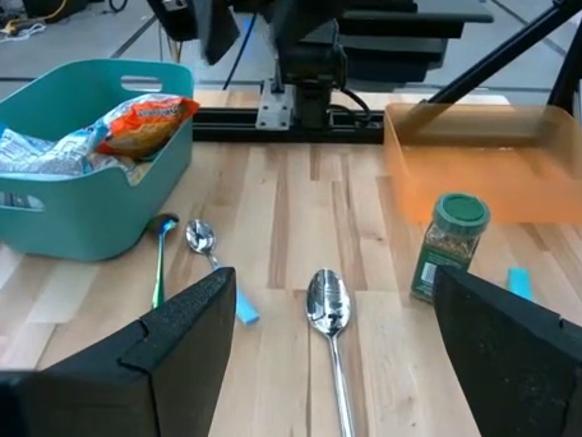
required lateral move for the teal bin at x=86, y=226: Left
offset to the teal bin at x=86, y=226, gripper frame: Left: 0.212 m; down: 0.092 m; forward: 0.264 m
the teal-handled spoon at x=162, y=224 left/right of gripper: Left
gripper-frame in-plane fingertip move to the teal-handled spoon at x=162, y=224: Left: 0.163 m; down: 0.117 m
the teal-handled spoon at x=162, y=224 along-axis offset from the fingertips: 0.332 m
